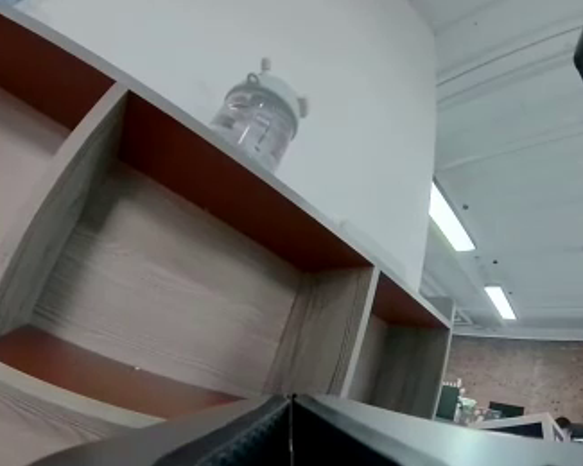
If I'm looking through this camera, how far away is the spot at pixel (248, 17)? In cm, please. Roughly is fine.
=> 42 centimeters
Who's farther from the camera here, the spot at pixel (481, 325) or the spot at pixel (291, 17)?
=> the spot at pixel (481, 325)
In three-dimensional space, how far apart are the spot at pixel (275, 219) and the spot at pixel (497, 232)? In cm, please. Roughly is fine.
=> 297 centimeters
